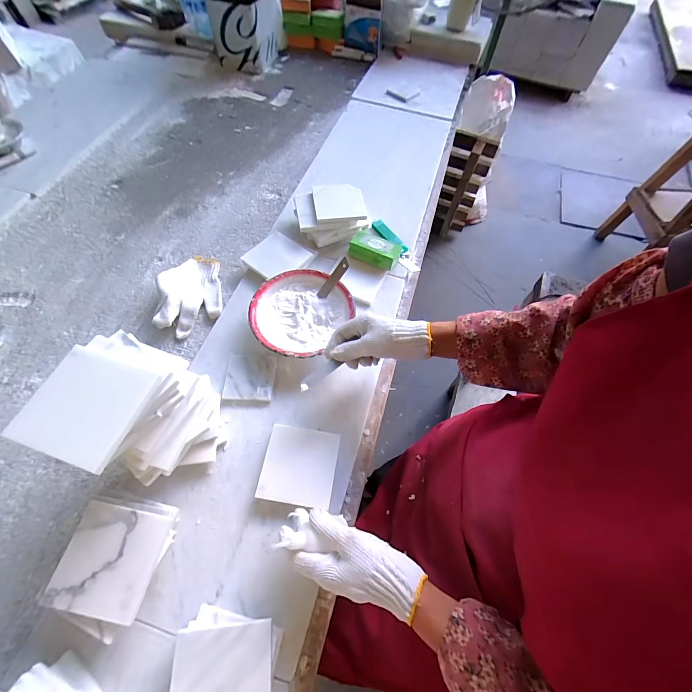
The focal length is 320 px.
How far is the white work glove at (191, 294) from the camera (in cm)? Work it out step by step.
Opposite edges: (187, 260), (187, 337)
Real size ≈ 14.5 cm
Size in pixels = 337 − 260 = 77 px
Depth = focal length × real size / size in pixels = 320 × 14.5 / 77 = 60.3 cm
